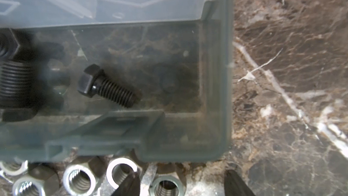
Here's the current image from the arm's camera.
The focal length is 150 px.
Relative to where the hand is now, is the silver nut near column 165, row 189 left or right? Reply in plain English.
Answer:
Confirmed: left.
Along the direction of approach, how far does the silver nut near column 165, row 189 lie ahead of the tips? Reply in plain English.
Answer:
0.008 metres or so.
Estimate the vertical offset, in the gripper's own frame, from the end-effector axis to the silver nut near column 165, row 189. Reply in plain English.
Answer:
Roughly 0.023 metres down.
